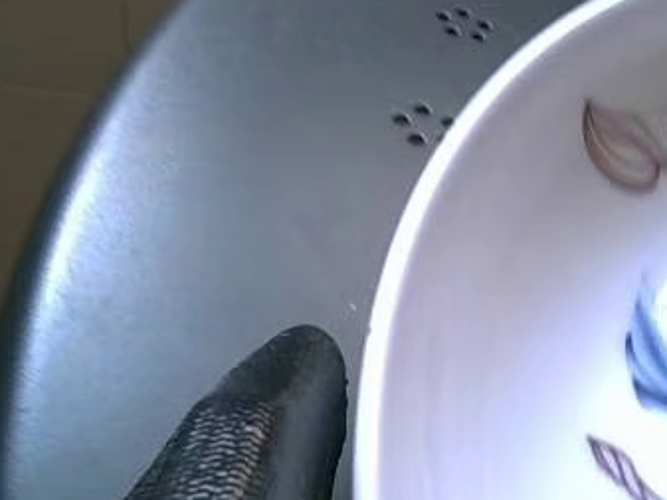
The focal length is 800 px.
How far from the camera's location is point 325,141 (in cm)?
17.0

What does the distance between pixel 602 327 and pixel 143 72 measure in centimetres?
11.1

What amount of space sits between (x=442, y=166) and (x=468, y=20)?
4.11 inches

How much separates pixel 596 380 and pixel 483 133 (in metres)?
0.045

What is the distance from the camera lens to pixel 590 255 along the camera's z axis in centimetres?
13.9

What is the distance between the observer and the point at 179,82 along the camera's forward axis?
18.1 cm

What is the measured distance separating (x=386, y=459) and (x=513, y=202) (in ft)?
0.181

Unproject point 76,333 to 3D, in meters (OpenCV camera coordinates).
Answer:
(-0.040, 0.013, 0.133)

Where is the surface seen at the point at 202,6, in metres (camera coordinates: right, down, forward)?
(-0.030, -0.058, 0.202)

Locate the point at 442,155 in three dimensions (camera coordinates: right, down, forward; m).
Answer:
(0.017, -0.015, 0.122)

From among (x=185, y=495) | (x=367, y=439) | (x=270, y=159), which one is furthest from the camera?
(x=270, y=159)

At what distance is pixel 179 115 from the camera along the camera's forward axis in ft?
0.567

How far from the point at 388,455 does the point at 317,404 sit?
1.3 centimetres

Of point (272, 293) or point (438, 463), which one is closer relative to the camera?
point (438, 463)

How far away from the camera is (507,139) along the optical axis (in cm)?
13.0

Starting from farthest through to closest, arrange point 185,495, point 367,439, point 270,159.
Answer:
point 270,159, point 367,439, point 185,495

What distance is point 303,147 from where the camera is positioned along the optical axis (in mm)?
169

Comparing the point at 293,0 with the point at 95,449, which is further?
the point at 293,0

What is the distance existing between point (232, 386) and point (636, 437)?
71 mm

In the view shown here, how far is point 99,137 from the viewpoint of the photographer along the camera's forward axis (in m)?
0.166

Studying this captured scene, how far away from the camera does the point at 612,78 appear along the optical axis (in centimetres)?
13.8

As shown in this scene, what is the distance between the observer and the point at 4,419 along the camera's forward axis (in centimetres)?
12.2

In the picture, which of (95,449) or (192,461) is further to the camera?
(95,449)
